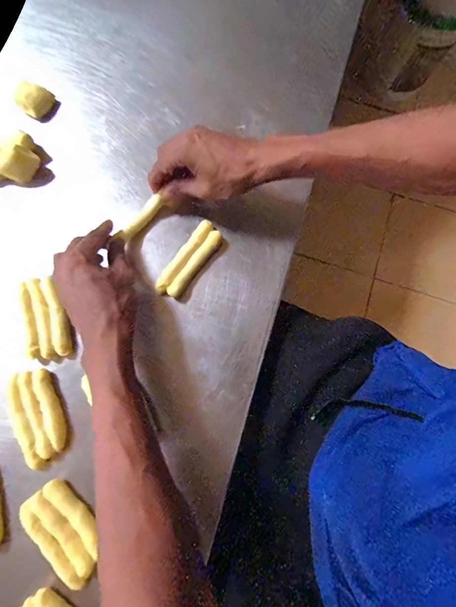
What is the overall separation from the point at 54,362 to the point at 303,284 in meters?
0.346

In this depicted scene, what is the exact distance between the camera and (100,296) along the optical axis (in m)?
0.308

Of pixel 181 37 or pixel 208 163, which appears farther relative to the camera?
pixel 181 37

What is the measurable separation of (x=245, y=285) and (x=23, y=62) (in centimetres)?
47.7

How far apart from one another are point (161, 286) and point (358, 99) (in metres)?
0.441

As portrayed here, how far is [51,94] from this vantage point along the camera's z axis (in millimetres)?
450

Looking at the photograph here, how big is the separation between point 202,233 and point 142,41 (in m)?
0.337

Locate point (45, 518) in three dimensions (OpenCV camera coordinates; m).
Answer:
(-0.195, 0.231, 0.342)

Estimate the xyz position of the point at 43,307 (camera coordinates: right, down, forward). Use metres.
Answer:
(-0.225, 0.006, 0.389)

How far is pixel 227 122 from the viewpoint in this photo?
18.19 inches

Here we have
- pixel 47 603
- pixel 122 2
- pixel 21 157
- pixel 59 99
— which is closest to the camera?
pixel 47 603

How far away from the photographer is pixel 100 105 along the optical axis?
46.2 cm

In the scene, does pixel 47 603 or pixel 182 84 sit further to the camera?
pixel 182 84

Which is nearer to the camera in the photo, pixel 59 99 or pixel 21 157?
pixel 21 157

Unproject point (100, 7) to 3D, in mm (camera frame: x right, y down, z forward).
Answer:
(-203, -473, 508)

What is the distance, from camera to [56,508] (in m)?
0.347

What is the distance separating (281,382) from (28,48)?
62.5 cm

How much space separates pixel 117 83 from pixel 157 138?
0.107 meters

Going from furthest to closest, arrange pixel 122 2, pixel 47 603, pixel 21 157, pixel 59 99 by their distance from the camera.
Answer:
pixel 122 2 > pixel 59 99 > pixel 21 157 > pixel 47 603

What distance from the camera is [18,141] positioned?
0.411 m

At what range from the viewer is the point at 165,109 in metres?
0.462

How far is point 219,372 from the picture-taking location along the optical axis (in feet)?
1.292

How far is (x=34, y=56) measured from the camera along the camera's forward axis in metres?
0.478
